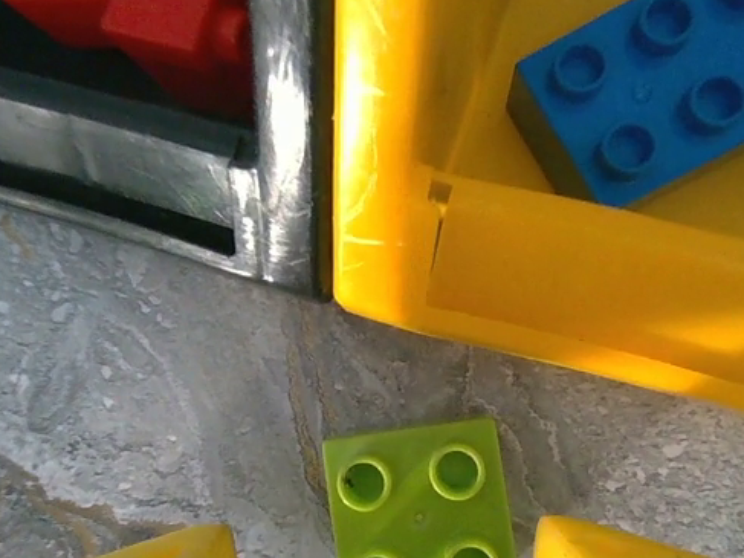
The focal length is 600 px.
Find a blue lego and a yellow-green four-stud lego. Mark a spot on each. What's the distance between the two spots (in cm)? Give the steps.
Blue lego: at (683, 86), depth ≈ 10.1 cm
Yellow-green four-stud lego: at (420, 534), depth ≈ 10.3 cm
Offset in the image plane ≈ 8.9 cm
Depth offset = 10.3 − 10.1 = 0.2 cm
Total distance = √(offset in the image plane² + depth offset²) = √(8.9² + 0.2²) = 8.9 cm
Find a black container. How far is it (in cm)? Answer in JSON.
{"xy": [72, 139], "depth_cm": 9.6}
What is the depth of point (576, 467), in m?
0.121
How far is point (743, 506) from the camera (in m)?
0.116
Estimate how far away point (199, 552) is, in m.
0.078
